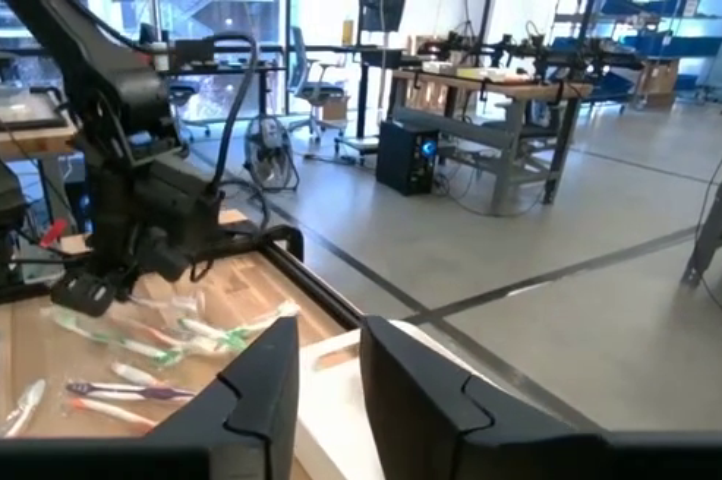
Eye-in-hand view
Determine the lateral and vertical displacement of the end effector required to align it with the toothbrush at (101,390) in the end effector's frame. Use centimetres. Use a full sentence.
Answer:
In the tool frame, pointing the fingers straight at the toothbrush at (101,390) calls for a shift of 19.3 centimetres to the left and 22.0 centimetres down.
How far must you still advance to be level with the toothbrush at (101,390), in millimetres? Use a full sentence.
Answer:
Along the gripper's pointing direction, the toothbrush at (101,390) lies ahead of the fingertips by 284 millimetres.
